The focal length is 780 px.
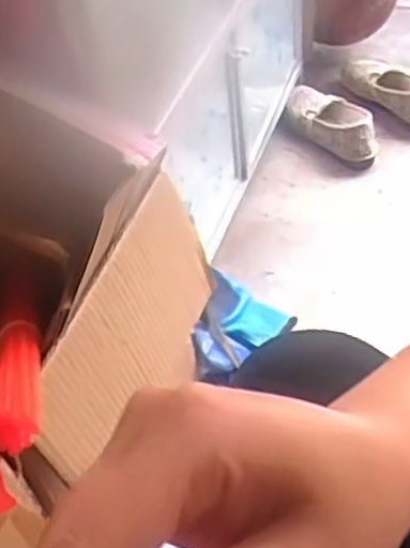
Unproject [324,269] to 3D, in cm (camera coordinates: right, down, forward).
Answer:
(19.4, -0.8, 126.0)

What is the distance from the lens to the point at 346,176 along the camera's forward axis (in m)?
1.40

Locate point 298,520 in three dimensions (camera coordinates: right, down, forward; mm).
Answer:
(23, 60, 186)

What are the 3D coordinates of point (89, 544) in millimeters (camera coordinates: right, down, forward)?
(-25, 58, 166)

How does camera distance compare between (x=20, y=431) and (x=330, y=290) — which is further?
(x=330, y=290)

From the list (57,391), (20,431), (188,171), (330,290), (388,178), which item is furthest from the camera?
(388,178)

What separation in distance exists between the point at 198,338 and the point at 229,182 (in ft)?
0.88

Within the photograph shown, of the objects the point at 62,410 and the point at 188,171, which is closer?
the point at 62,410

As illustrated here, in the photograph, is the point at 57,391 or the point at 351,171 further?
the point at 351,171

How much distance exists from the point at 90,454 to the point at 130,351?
0.340 ft

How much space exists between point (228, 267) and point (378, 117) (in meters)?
0.46

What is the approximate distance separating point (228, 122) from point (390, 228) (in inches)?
13.77

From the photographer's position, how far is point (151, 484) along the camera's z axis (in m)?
0.17

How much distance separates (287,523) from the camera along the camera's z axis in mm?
186

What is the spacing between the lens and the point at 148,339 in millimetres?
737

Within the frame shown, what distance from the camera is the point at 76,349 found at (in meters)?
0.64

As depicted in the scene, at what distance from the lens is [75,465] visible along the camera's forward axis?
2.086ft

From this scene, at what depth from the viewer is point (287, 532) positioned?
185 millimetres

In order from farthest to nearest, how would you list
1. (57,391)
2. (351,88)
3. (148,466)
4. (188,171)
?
(351,88), (188,171), (57,391), (148,466)

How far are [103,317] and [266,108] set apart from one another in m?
0.85

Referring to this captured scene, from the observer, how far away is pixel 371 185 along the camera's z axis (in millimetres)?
1386

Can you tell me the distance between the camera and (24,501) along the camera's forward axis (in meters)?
0.61

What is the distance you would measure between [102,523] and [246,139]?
1192mm
